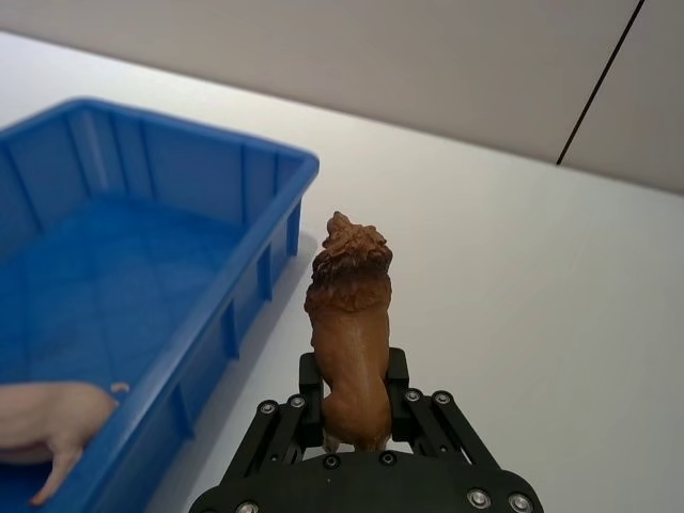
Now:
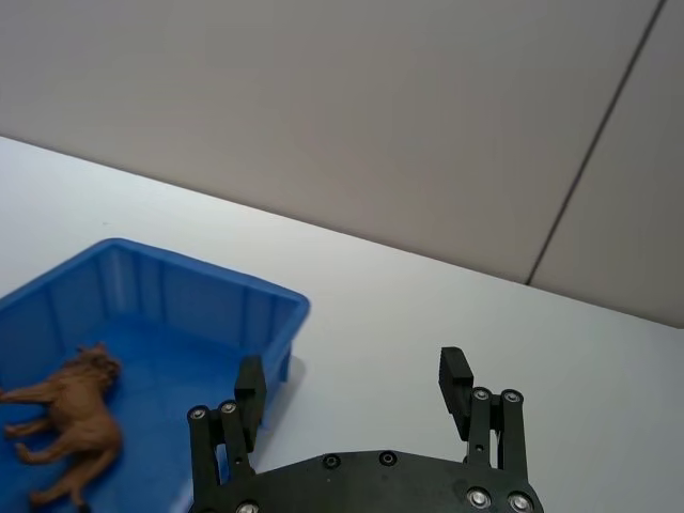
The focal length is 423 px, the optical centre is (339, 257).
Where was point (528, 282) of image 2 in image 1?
[559, 162]
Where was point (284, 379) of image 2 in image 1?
[294, 252]
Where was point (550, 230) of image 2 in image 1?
[588, 97]
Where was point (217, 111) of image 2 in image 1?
out of view
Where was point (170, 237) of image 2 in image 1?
hidden
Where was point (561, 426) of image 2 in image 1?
[600, 299]
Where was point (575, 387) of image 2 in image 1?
[613, 262]
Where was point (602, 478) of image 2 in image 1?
[646, 346]
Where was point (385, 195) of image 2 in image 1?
[397, 65]
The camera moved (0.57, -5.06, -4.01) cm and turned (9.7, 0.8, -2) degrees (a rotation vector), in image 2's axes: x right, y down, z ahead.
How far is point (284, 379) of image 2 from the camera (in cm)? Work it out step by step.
In image 1: (294, 252)
Lens distortion: small
With the camera's turn undone = (294, 252) rotated by (-9.7, -0.8, 2) degrees = (286, 322)
Disparity in y = 322 - 379 = -57 px
Pixels from centre = 322 - 257 = 65 px
Depth = (focal length * move down - pixels from centre * move ahead) / disparity = (423 * (-5.06) - 65 * (-4.01)) / (-57) = (-2140.38 - (-260.65)) / (-57) = -1879.73 / (-57) = 33.0 cm
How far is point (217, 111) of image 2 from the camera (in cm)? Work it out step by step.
In image 1: out of view, so can't triangulate
Estimated depth ≈ 55.1 cm
